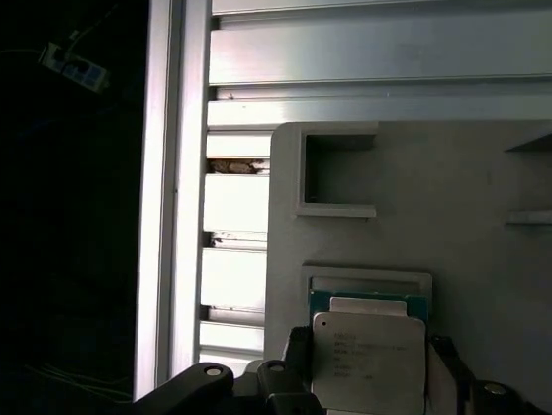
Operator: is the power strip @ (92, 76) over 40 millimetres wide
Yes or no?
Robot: yes
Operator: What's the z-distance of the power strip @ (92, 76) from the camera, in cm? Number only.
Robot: 107.3
